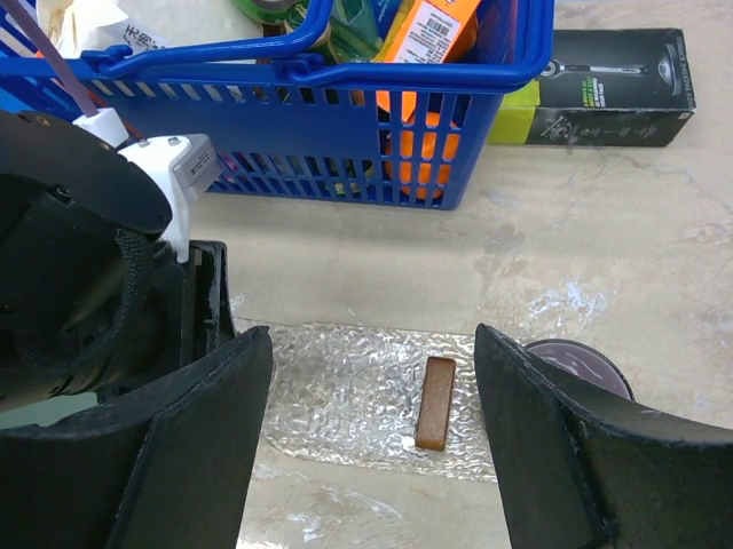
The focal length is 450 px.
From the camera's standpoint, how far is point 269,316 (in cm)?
42.1

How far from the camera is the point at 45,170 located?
5.09 inches

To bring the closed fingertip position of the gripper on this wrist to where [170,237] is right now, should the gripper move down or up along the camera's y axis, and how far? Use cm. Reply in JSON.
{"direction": "up", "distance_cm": 4.2}

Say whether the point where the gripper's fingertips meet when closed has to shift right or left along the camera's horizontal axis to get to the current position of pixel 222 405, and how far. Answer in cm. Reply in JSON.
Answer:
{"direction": "left", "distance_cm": 3.3}

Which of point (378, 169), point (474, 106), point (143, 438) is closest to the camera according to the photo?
point (143, 438)

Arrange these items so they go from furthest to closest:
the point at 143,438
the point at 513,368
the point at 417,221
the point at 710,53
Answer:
1. the point at 710,53
2. the point at 417,221
3. the point at 513,368
4. the point at 143,438

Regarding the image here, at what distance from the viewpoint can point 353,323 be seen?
1.348 feet

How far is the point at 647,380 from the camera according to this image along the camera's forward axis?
370mm

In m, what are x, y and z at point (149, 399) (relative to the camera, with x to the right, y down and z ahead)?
(-0.043, 0.023, 0.085)

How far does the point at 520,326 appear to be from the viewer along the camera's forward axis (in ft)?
1.295

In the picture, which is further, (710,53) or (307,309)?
(710,53)

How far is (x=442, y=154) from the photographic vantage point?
33.4cm

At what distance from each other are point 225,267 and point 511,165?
1.004ft

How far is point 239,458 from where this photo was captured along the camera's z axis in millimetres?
114

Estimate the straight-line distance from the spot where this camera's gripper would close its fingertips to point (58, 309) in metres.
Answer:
0.108

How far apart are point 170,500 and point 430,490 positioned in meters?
0.321

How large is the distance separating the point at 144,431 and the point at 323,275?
0.362 metres

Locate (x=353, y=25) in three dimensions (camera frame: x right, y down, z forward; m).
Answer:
(-0.018, -0.209, 0.364)

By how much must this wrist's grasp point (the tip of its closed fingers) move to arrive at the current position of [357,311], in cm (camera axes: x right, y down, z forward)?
(-1.5, 1.0, 26.4)

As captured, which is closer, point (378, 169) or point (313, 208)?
point (378, 169)

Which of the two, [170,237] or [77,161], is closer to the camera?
[77,161]

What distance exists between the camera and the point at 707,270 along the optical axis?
39.5 centimetres

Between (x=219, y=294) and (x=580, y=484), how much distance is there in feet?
0.761

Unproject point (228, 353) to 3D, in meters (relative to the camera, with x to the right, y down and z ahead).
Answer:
(-0.037, 0.018, 0.114)

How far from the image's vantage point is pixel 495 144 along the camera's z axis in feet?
1.495

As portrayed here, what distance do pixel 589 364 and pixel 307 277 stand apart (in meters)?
0.253

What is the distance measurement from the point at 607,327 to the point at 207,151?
344 millimetres
